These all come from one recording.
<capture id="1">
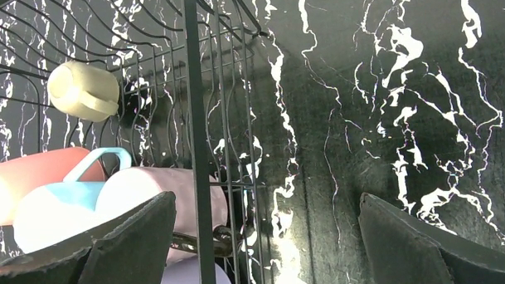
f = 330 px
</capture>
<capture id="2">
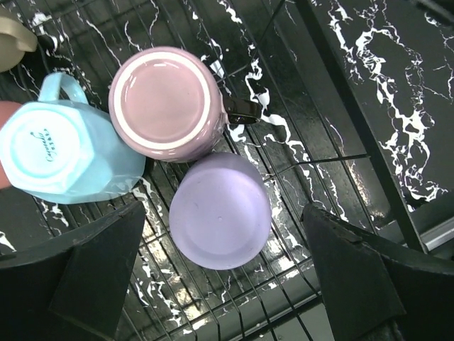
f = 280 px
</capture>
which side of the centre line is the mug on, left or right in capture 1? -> left
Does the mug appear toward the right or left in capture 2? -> left
